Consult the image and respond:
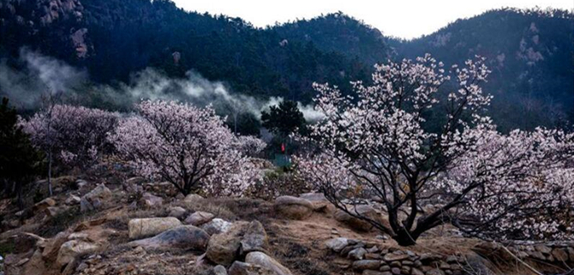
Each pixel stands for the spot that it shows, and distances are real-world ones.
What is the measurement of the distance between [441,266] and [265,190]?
10009 mm

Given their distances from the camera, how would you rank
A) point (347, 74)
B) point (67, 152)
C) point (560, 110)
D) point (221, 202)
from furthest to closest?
point (560, 110) → point (347, 74) → point (67, 152) → point (221, 202)

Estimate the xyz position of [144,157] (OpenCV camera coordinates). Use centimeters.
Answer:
(-576, 80, 1523)

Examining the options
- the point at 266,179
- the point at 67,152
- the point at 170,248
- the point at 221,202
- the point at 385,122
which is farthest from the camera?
the point at 67,152

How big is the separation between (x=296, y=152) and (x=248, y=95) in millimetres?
24210

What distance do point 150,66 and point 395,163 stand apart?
60.2m

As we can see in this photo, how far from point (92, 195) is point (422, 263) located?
11813mm

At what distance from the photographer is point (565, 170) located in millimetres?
9680

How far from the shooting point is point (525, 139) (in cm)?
923

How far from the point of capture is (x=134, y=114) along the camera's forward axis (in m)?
41.8

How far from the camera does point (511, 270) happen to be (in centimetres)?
823

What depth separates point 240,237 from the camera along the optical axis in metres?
6.41

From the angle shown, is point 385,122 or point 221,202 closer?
point 385,122

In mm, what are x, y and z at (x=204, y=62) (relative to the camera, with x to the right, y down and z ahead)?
(-13845, -12482, 63188)

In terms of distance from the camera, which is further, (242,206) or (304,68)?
(304,68)

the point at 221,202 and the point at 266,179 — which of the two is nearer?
the point at 221,202

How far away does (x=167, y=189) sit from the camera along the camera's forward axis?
16.0 metres

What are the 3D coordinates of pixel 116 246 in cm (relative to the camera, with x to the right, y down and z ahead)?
(-313, 199, 690)

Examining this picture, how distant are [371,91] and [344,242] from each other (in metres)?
3.89

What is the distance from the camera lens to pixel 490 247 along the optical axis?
8.39 meters

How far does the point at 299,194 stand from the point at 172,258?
10708 millimetres

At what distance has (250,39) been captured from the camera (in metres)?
78.7

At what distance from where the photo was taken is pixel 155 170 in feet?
46.4
